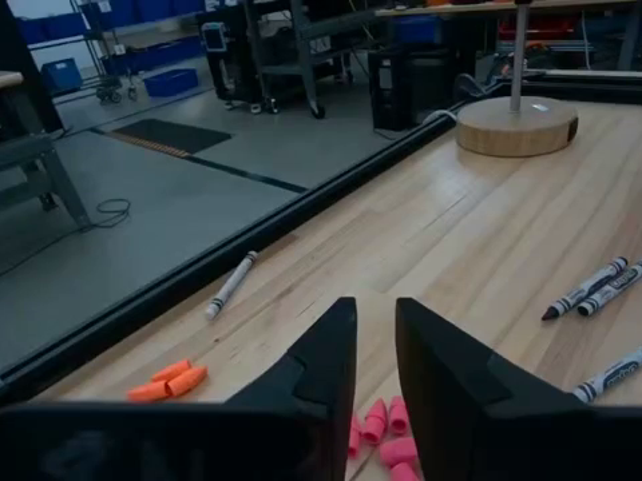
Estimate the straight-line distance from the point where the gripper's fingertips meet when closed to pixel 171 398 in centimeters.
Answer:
20.0

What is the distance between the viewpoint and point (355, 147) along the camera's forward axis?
2.983 meters

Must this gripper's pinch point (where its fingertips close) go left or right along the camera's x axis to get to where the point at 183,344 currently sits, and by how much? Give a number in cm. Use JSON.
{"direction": "left", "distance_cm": 11.1}

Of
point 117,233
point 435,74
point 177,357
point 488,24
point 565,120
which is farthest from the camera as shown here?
point 488,24

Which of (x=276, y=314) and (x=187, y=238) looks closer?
(x=276, y=314)

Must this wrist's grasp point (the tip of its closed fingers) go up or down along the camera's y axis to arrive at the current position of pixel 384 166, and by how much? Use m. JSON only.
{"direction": "up", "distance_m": 0.108}

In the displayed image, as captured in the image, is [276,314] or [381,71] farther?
[381,71]

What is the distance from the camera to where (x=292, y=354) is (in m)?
0.073

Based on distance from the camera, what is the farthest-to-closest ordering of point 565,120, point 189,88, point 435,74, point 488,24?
point 189,88
point 488,24
point 435,74
point 565,120

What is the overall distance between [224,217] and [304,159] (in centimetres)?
81.9

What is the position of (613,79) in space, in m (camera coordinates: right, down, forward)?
(0.433, -0.239, 0.619)

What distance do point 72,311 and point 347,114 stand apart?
8.563 feet

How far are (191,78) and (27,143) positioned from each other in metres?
3.263

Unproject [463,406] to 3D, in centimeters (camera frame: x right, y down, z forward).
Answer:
(2.2, 2.5, 6.5)

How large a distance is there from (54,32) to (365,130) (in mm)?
3537

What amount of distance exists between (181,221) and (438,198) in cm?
212.2

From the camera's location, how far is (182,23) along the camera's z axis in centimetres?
528.8

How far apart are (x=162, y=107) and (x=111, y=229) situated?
2.795 metres

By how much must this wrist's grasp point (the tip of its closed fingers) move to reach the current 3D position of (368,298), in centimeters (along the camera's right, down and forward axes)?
(2.0, 2.3, 21.1)

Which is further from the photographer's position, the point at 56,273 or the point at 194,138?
the point at 194,138

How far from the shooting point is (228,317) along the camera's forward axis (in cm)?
32.6

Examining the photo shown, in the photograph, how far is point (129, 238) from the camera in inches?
89.07

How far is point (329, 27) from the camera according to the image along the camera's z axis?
350.3 cm

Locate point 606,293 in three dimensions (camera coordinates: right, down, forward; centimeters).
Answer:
(18.9, 3.5, 27.6)

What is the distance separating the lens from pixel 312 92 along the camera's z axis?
12.241ft

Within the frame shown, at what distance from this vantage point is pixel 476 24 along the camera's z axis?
9.536ft

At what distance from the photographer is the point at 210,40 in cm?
404.1
